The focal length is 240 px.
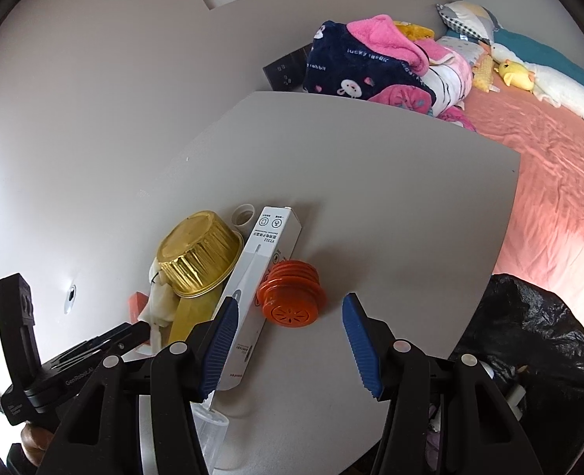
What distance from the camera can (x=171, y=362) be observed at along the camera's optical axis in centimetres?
6.3

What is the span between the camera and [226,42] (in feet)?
1.114

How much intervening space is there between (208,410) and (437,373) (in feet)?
0.489

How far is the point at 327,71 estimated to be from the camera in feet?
1.339

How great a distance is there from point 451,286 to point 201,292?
0.189 meters

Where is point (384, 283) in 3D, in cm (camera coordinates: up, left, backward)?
(-3.2, -6.5, -15.7)

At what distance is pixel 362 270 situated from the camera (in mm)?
168

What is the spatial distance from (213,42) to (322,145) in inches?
12.93

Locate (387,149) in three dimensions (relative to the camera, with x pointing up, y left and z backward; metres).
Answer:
(0.091, -0.098, -0.222)

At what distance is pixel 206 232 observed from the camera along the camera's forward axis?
179 millimetres

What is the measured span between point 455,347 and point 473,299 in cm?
3.6

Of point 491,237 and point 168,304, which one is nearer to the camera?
point 491,237

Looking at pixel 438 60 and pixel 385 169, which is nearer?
pixel 385 169

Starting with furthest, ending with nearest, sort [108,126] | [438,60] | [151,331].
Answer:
[438,60], [108,126], [151,331]

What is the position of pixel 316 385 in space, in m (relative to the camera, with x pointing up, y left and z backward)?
(-0.097, -0.016, -0.135)

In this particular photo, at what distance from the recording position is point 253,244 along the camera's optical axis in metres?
0.182

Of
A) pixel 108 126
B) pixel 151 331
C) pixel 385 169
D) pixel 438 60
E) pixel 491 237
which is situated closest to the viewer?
pixel 491 237

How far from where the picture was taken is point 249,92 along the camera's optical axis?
441 mm

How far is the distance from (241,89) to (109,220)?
1.227ft

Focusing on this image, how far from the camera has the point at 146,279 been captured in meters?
0.248

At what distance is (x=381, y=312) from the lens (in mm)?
147

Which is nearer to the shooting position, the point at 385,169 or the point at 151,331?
the point at 151,331

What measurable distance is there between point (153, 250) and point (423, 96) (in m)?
0.480
